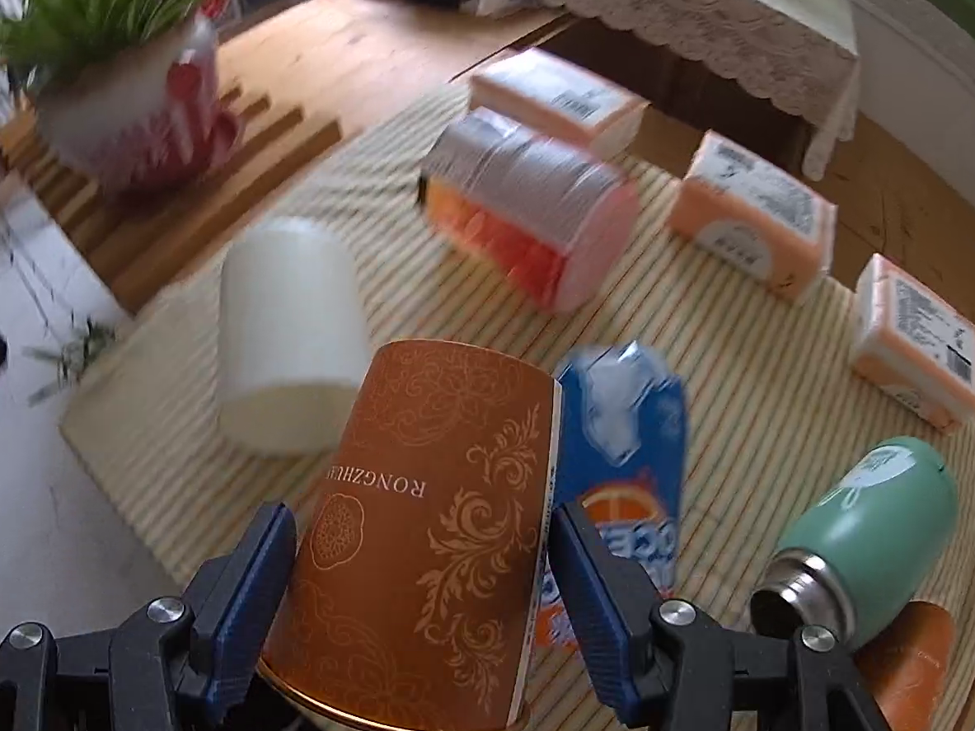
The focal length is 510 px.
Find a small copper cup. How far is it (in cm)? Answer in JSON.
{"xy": [400, 630], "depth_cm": 9.1}
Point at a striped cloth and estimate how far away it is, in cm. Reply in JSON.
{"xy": [780, 415], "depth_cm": 24.3}
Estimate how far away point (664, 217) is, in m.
0.312
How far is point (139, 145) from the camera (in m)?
0.307
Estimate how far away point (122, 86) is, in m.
0.260
